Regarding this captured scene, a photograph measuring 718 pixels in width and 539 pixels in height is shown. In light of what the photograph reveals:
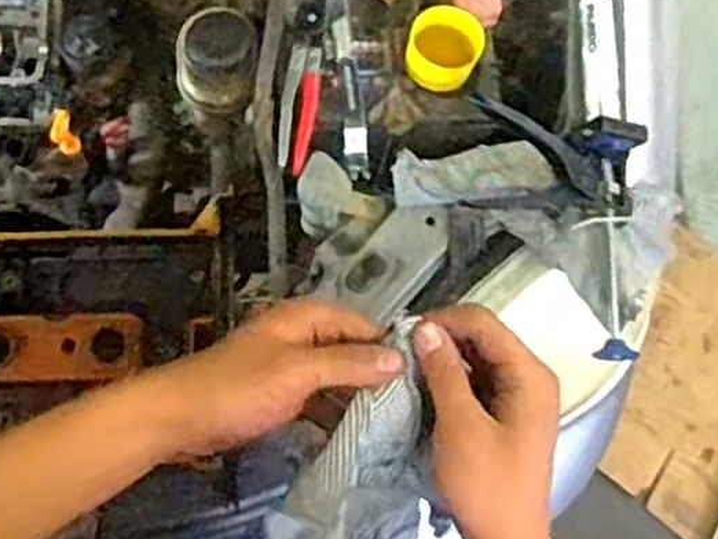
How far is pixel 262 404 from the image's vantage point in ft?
1.580

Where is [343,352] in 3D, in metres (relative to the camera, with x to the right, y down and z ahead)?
(-0.010, 0.043, 0.490)

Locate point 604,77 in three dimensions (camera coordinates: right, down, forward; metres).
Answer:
(0.233, -0.186, 0.875)

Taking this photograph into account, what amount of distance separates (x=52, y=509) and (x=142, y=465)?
50 mm

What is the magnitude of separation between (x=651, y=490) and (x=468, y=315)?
4.286ft

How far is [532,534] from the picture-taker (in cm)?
51.3

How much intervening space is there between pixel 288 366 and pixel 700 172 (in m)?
1.718

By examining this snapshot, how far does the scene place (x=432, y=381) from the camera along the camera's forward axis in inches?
20.30

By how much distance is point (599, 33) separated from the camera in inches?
34.86

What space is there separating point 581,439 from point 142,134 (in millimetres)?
602

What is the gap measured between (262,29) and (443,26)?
0.590 feet

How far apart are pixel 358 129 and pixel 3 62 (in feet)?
1.274

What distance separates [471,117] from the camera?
2.942ft

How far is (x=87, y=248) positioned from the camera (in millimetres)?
776

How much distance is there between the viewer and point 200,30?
876 mm

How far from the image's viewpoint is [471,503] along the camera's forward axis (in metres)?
0.515

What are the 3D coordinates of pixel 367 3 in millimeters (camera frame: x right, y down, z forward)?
(8, -279, 924)

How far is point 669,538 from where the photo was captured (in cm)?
165.9
